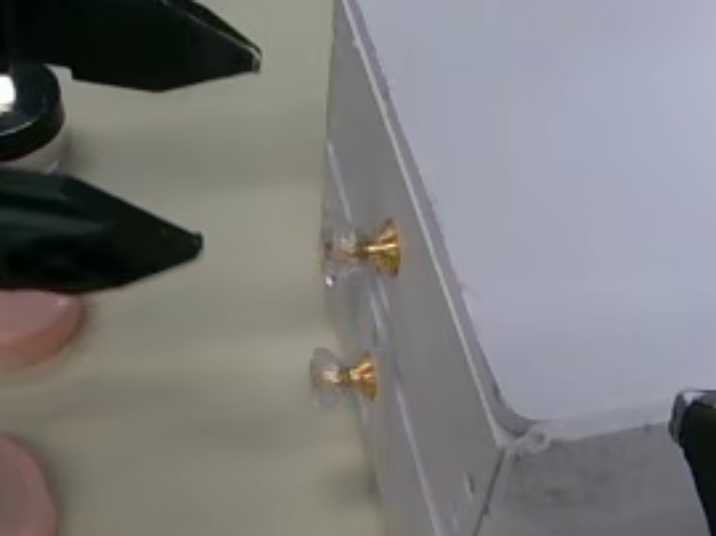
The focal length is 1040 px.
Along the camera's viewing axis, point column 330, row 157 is 32.1 cm out.
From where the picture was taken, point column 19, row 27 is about 26.0 cm away.
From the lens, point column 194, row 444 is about 31.8 cm away.
